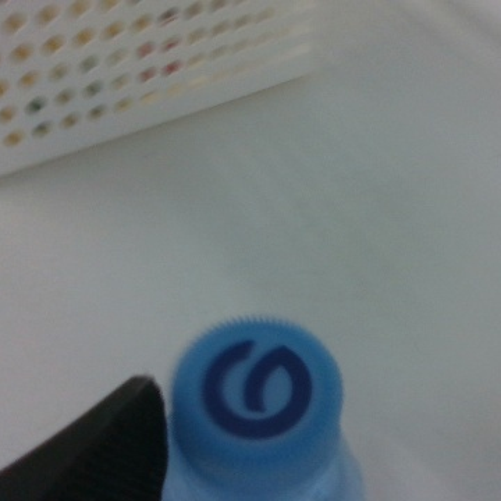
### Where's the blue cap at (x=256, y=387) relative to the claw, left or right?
left

